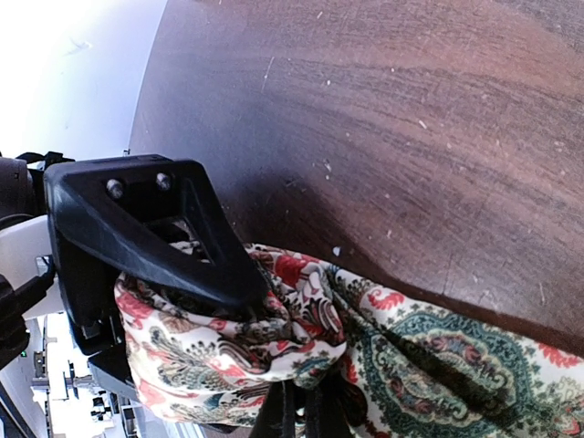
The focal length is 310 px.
nearest pick (pixel (482, 70), pixel (225, 192)) ... Pixel (482, 70)
pixel (378, 302) or pixel (321, 68) farther away ... Pixel (321, 68)
camera depth of pixel (535, 37) ... 4.7 centimeters
